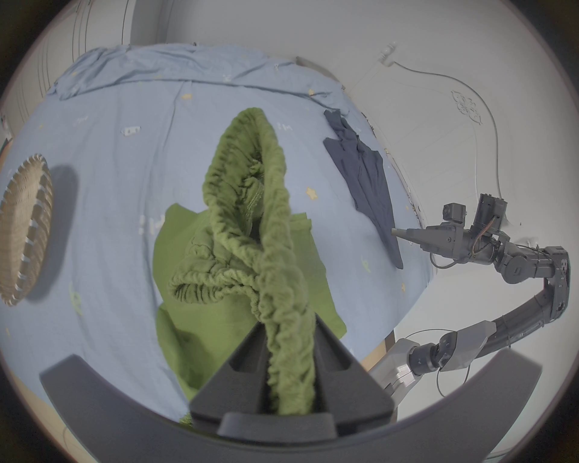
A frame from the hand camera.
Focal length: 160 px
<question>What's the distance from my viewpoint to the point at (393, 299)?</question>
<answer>The camera is 40.6cm from the point at (393, 299).</answer>
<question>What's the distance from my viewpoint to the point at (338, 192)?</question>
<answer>The camera is 43.0cm from the point at (338, 192).</answer>
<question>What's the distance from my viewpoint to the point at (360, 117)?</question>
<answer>The camera is 81.2cm from the point at (360, 117).</answer>
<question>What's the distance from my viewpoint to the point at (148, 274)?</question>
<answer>The camera is 17.8cm from the point at (148, 274).</answer>
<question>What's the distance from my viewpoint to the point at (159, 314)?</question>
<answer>The camera is 16.6cm from the point at (159, 314).</answer>
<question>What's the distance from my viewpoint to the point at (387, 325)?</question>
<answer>The camera is 36.4cm from the point at (387, 325).</answer>
